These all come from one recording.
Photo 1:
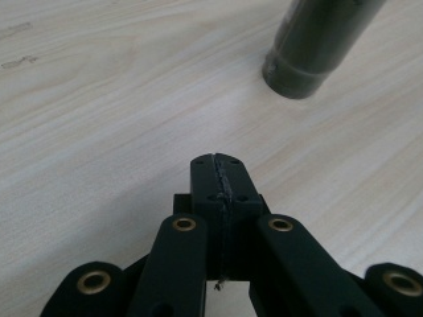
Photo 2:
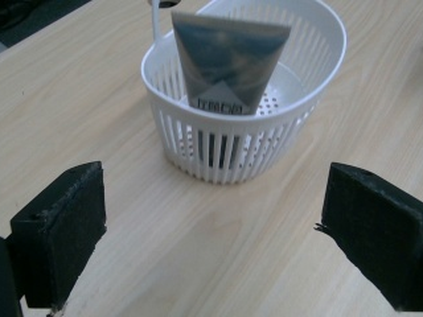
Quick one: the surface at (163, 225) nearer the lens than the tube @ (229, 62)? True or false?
false
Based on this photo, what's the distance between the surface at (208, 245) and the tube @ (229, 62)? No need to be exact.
142 millimeters
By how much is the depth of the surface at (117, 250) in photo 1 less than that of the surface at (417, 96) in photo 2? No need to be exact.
205 millimeters
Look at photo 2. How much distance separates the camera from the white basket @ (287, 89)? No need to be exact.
302 millimeters
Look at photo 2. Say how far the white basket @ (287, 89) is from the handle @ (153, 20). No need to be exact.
164 millimeters
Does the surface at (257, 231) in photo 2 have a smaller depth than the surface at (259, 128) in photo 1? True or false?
false
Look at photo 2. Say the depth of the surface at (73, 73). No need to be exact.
331 millimeters
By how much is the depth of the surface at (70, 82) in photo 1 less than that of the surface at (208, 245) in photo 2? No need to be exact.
80 millimeters
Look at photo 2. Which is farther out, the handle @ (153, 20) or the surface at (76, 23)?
the surface at (76, 23)
